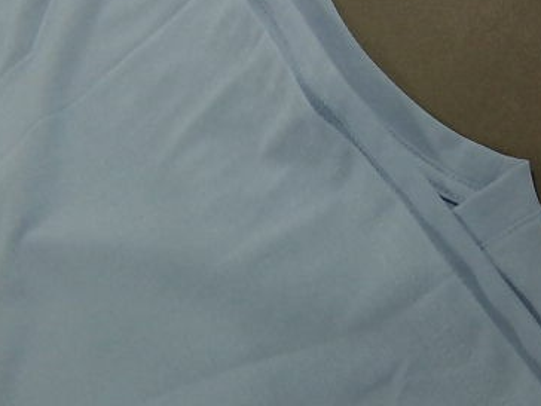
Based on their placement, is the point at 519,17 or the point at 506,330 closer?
the point at 506,330

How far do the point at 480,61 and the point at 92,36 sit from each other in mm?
230

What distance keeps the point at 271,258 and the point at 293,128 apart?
5.9cm

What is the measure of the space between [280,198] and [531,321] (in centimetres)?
11.5

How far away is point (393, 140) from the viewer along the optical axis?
0.930 ft

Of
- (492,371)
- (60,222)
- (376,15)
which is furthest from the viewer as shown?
(60,222)

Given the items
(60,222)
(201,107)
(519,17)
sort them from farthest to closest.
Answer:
(60,222), (201,107), (519,17)

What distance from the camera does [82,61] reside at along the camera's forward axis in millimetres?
396

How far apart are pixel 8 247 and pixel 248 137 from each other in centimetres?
15.6

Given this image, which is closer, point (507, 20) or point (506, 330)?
point (506, 330)

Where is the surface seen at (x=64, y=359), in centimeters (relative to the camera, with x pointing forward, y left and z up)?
(33.8, 9.9, -7.5)

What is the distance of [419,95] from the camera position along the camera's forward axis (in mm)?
286

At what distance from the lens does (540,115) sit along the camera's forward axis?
258mm

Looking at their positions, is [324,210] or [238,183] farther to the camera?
[238,183]

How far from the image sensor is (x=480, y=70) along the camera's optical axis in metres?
0.275

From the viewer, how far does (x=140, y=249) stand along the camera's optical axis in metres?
0.334

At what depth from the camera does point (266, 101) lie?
320 mm

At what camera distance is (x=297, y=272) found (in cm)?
28.8

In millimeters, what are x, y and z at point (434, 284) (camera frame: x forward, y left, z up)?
(258, -61, -30)

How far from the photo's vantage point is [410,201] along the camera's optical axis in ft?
0.894

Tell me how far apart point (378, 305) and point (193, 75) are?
0.156 metres

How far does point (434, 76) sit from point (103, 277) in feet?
0.602

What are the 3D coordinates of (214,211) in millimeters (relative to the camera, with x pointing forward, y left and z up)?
(318, 26, -4)
